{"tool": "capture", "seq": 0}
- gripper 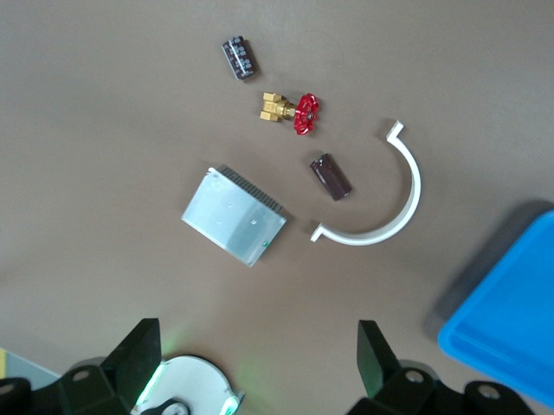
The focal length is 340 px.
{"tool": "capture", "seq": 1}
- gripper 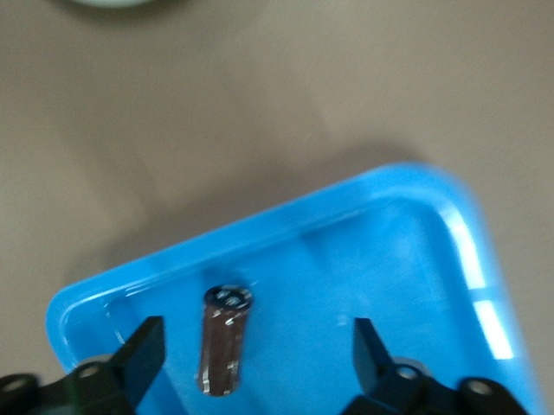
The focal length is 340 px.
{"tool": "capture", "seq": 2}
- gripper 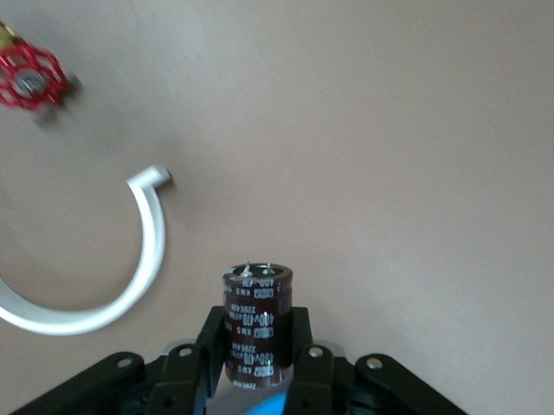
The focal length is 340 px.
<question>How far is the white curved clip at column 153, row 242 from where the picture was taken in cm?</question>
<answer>roughly 26.2cm</answer>
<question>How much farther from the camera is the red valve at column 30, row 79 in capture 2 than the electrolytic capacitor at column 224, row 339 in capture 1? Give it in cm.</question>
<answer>4.9cm</answer>
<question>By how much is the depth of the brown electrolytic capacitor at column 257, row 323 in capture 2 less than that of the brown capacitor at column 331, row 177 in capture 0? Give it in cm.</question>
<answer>32.1cm</answer>
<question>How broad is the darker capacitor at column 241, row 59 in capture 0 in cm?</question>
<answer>roughly 3.0cm</answer>
